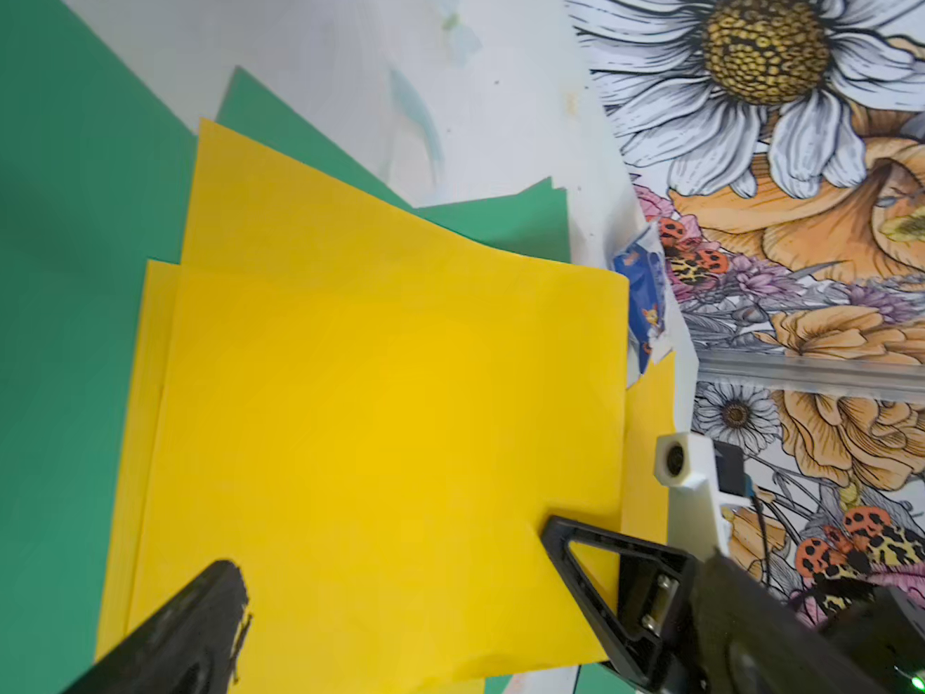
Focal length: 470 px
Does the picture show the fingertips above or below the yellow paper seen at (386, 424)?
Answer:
below
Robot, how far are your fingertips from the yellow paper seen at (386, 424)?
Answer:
0.124 m
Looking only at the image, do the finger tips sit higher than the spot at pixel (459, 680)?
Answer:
yes
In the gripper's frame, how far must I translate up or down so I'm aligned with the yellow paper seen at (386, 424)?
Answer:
down by 0.046 m
